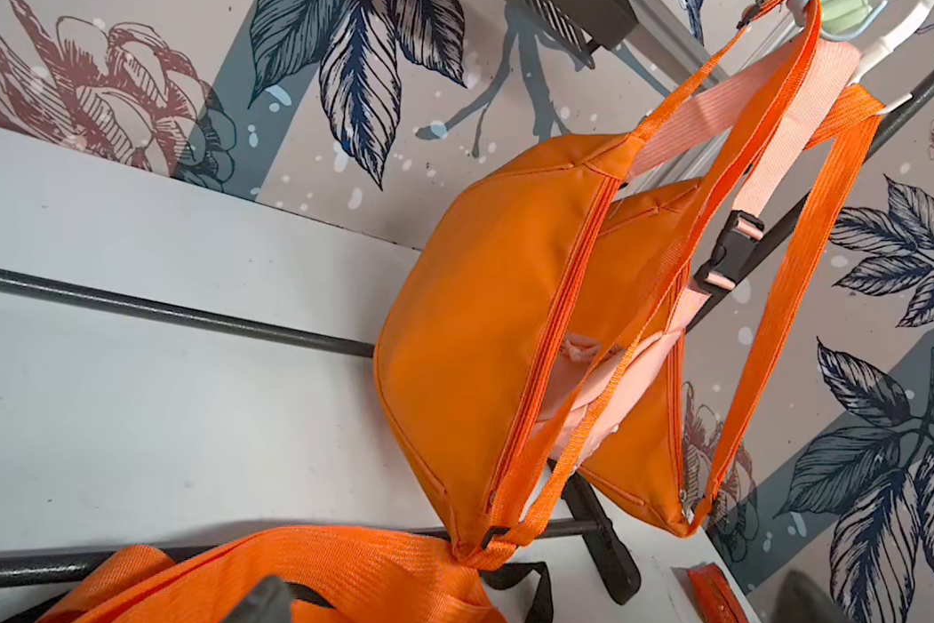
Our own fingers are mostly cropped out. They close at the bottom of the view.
Determine whether the bag near (x=529, y=362) is within 200mm of the end-effector fingertips. -> nope
